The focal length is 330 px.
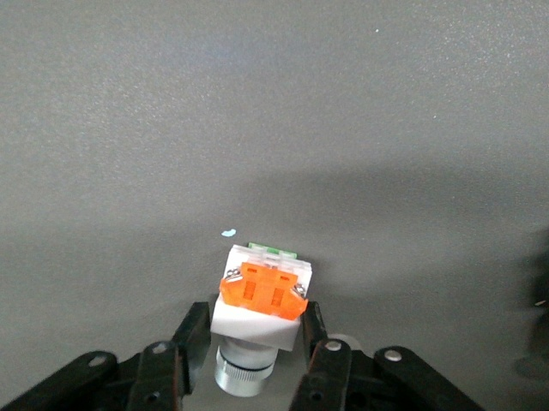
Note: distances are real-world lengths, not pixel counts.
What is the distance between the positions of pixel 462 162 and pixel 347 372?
0.109m

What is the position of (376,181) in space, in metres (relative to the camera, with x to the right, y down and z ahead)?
(0.046, -0.013, 0.155)

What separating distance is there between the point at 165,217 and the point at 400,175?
0.113 m

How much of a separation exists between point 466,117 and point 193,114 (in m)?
0.124

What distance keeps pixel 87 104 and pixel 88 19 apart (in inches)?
1.44

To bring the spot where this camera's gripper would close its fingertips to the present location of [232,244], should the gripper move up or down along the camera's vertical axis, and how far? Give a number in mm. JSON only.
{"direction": "up", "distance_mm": 45}

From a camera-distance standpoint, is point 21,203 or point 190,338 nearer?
point 190,338

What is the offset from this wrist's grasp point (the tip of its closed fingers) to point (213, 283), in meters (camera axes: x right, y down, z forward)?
(-0.022, -0.024, 0.003)

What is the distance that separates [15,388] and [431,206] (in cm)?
24.0

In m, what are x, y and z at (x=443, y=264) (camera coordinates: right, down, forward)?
(0.081, 0.027, 0.161)

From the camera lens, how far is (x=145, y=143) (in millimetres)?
156

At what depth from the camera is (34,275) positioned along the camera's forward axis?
6.68 inches

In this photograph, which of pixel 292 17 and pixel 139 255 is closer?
pixel 292 17

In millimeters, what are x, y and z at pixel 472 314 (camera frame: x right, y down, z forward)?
(98, 53, 166)

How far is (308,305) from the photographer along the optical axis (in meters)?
0.153

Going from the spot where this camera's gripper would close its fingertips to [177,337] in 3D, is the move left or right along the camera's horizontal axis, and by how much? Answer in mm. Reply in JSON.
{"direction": "left", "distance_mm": 28}

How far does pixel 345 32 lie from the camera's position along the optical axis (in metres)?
0.144

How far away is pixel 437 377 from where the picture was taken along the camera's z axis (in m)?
0.097

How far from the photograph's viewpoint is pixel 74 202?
0.162 metres

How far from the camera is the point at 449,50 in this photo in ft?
0.471

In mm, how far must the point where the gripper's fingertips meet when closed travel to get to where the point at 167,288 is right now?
51

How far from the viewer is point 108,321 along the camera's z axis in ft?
0.568

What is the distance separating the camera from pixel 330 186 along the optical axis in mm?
156

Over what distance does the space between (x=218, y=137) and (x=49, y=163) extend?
0.083 metres
